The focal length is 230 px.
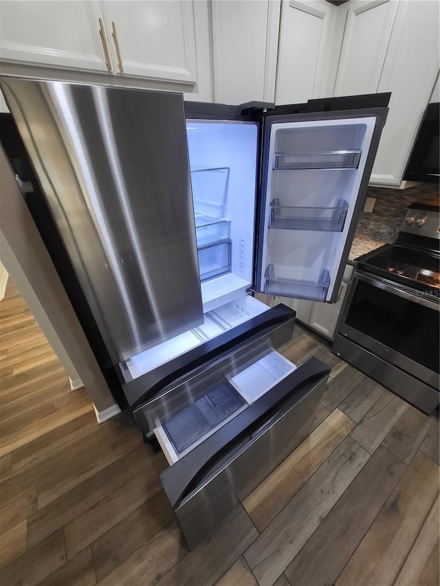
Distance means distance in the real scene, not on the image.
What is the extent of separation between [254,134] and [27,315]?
2.82 m

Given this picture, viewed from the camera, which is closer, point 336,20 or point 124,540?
point 124,540

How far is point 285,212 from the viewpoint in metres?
1.35

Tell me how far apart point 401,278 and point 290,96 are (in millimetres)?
1191

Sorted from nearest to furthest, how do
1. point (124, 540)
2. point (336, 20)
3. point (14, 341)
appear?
1. point (124, 540)
2. point (336, 20)
3. point (14, 341)

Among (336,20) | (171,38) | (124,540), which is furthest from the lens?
(336,20)

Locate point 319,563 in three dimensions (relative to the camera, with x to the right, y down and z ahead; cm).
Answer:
(43, 117, 100)

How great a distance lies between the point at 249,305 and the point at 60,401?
1530 millimetres

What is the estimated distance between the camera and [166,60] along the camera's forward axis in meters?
0.83

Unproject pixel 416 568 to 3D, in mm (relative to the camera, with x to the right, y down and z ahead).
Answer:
(835, 1173, 989)

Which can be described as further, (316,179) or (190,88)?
(316,179)

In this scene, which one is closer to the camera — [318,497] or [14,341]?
[318,497]

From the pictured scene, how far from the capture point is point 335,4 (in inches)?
48.3

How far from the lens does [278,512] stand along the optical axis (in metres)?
1.14

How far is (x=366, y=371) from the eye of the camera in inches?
70.0

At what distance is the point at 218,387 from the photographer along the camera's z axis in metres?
1.37

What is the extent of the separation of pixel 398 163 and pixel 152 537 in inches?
93.6

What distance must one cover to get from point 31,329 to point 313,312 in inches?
107

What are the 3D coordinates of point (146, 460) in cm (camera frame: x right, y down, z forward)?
(-43, 97, 134)

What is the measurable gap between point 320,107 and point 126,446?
78.5 inches

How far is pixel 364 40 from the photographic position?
1.28 metres

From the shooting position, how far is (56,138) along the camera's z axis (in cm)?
63

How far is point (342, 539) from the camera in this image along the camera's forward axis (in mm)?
1062
